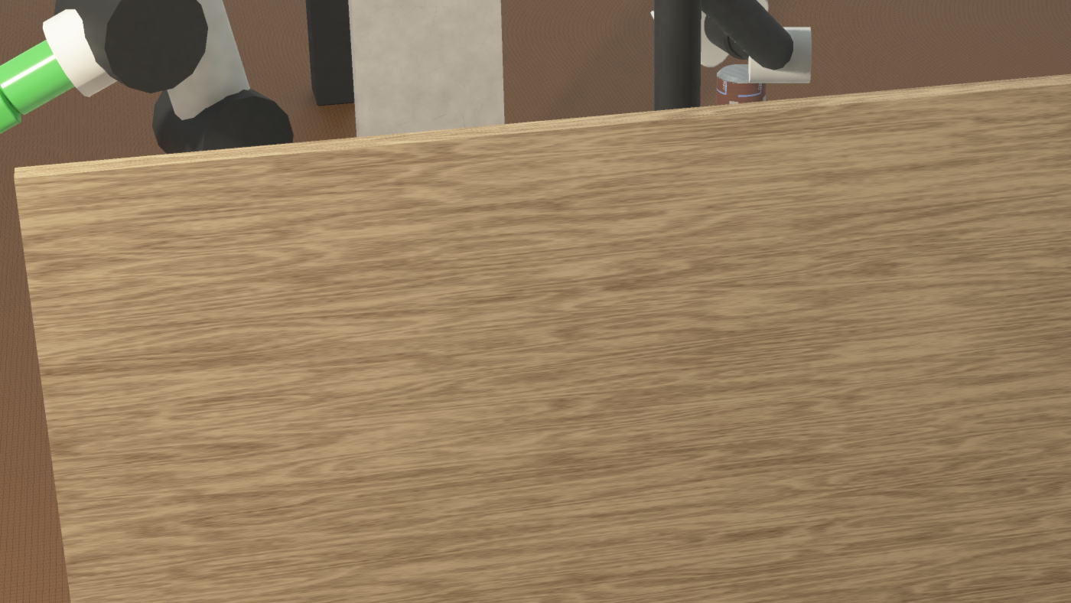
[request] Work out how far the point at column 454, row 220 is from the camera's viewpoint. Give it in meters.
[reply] approximately 1.48 metres
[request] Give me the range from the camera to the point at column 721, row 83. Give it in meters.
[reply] approximately 2.31 metres
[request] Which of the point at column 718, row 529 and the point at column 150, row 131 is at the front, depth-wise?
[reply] the point at column 718, row 529
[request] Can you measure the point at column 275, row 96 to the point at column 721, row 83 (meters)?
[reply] approximately 3.28 metres
